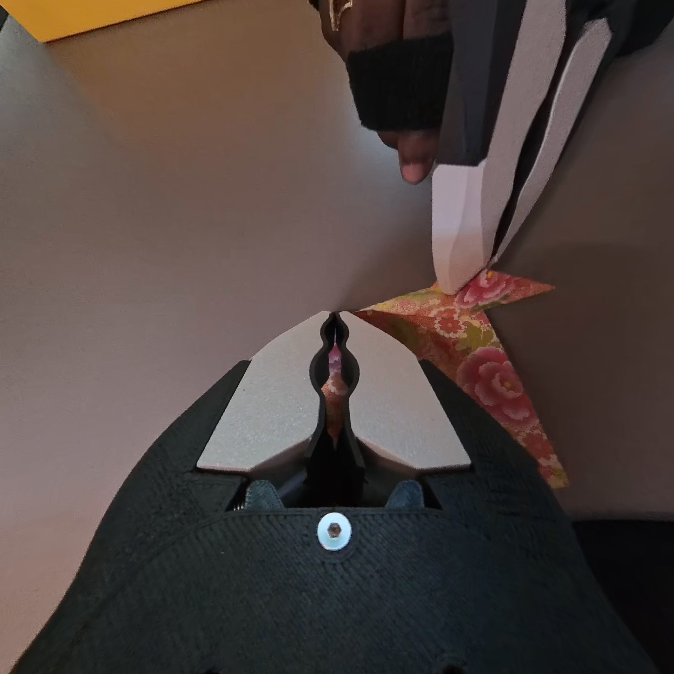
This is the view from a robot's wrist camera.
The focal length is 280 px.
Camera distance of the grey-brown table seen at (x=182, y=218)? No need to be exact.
180 mm
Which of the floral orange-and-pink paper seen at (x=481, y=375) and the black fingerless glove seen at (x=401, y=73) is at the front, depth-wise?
the black fingerless glove
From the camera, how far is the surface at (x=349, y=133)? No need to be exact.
177 mm
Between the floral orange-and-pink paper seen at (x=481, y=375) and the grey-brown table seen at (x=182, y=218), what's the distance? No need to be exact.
194 mm
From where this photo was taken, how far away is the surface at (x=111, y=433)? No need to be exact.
150 mm
